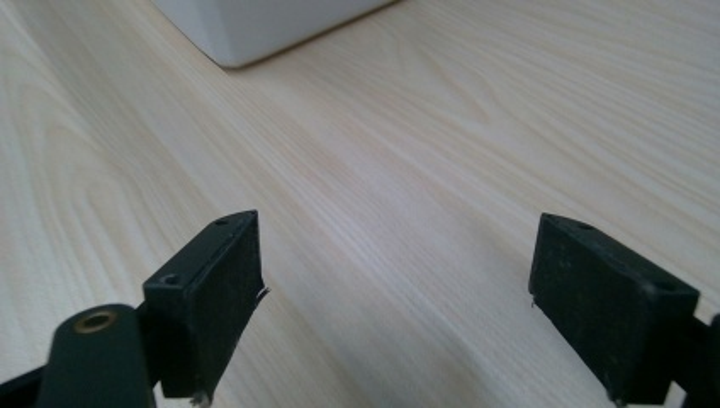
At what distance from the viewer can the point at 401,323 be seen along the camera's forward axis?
132 millimetres

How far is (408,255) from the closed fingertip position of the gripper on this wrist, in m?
0.039

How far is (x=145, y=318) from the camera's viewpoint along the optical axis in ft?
0.209

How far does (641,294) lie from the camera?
0.213ft

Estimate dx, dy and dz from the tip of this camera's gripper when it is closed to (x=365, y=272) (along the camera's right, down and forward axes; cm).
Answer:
(-0.6, 2.0, 3.1)

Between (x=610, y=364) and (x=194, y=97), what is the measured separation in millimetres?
209

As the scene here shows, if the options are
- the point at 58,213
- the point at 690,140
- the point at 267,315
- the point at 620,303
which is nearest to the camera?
the point at 620,303

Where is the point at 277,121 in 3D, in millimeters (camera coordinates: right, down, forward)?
(-42, -42, 190)

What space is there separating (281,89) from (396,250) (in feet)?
0.376

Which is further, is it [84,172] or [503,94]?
[503,94]

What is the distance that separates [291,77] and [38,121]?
133 mm

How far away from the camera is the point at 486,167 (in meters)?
0.173

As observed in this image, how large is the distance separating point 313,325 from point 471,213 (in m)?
0.080

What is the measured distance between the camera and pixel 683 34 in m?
0.234

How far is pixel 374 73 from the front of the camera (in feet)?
0.692

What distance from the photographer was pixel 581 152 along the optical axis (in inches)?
7.02

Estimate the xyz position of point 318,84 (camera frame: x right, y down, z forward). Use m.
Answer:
(-0.023, -0.067, 0.206)

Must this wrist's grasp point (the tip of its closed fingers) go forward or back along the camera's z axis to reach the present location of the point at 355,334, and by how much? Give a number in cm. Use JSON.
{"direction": "forward", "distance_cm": 1.8}

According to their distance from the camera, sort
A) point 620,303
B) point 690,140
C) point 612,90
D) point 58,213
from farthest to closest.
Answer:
point 612,90 → point 690,140 → point 58,213 → point 620,303

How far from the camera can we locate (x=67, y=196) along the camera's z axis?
0.536 feet

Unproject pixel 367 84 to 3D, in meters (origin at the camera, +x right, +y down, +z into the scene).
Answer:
(0.005, -0.067, 0.206)

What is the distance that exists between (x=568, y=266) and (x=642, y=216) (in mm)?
105

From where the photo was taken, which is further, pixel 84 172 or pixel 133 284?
pixel 84 172

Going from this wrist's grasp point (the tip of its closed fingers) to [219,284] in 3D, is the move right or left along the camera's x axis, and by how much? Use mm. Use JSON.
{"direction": "left", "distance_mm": 37}

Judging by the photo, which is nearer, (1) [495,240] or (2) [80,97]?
(1) [495,240]

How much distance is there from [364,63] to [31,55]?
200 mm

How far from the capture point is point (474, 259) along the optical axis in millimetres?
147
